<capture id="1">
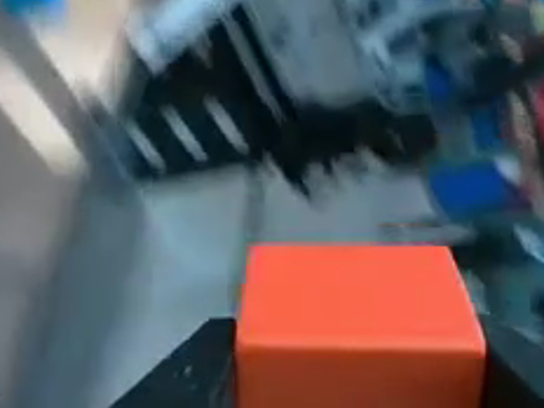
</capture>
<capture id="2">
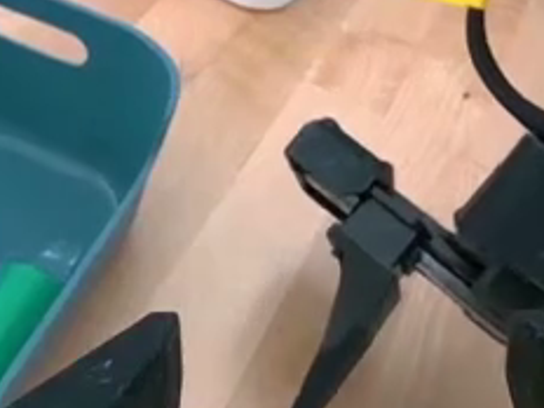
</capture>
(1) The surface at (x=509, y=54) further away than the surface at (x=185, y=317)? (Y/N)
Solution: Y.
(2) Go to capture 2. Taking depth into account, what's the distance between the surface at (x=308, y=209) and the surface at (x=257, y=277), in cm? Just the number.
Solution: 5
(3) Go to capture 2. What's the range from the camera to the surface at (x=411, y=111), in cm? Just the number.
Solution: 40
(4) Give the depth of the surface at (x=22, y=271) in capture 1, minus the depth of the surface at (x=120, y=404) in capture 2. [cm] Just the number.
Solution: 28
